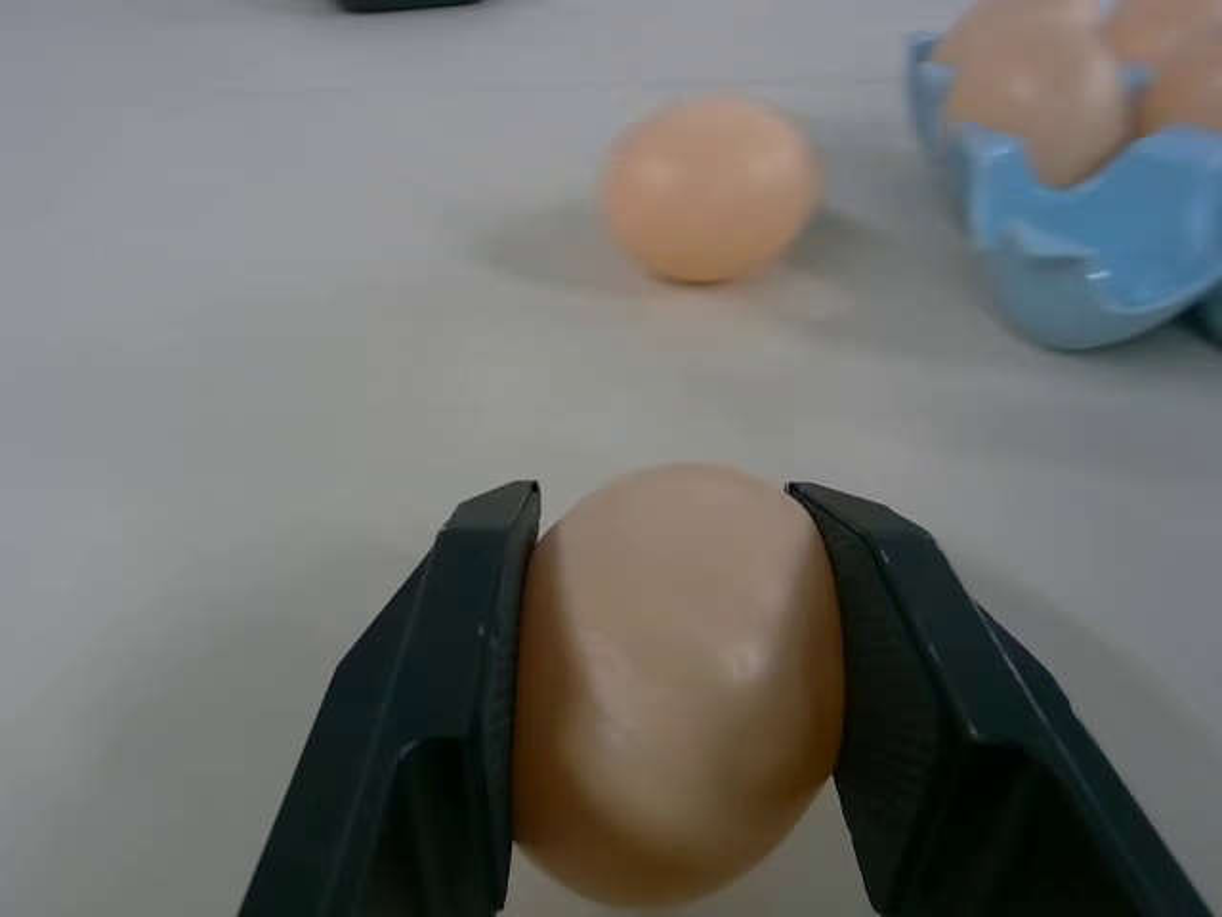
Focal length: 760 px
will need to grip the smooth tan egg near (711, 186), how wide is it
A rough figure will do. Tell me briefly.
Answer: About 5 cm across.
